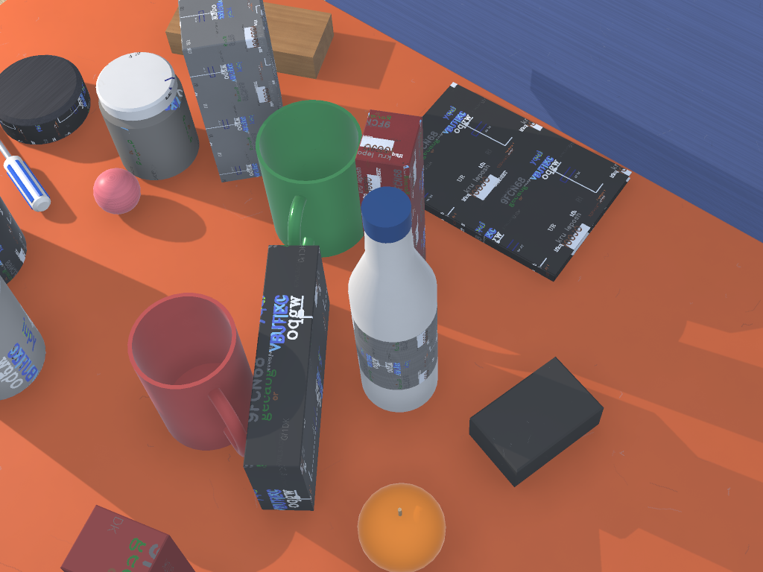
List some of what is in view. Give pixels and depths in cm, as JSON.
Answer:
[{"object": "mug", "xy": [308, 156], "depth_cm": 89.8}]

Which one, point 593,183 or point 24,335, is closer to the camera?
point 24,335

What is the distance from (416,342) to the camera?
0.722 metres

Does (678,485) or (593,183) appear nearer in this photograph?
(678,485)

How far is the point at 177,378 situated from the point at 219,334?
0.068m

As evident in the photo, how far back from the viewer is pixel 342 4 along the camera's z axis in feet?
5.040

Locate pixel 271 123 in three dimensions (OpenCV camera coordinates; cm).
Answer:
(-8.7, -13.0, 83.8)

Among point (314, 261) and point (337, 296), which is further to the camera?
point (337, 296)

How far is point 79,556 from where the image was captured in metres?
0.574

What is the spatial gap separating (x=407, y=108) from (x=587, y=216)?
20.0cm

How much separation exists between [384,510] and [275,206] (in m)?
0.270

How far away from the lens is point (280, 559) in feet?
2.481

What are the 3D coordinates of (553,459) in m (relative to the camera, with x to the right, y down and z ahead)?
(0.128, 0.130, 0.785)

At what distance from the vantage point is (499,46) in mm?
1367

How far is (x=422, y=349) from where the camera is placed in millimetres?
736

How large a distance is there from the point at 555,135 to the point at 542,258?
0.130 metres

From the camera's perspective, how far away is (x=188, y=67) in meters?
0.807

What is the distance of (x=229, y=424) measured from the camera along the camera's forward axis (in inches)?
28.29
